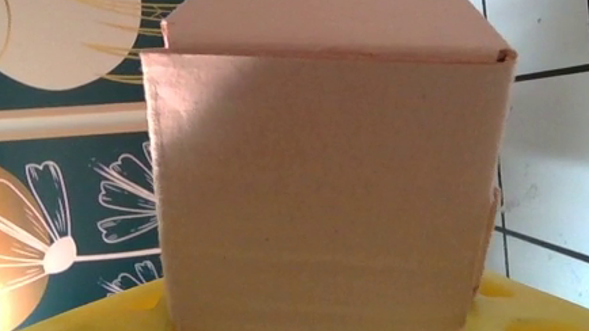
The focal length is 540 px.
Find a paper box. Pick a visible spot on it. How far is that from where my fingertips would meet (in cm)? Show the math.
Where the fingertips would meet: pixel (311, 299), depth ≈ 9.3 cm
Paper box: pixel (329, 83), depth ≈ 5.7 cm
Ahead = object depth − fingertip depth = 5.7 − 9.3 = -3.6 cm
Right of the fingertips ≈ 0.1 cm
Down from the fingertips ≈ -3.6 cm
Total distance = √(ahead² + right² + down²) = √((-3.6)² + 0.1² + (-3.6)²) = 5.1 cm
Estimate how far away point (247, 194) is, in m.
0.064
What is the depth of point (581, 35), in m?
0.274
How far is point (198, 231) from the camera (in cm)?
6.6
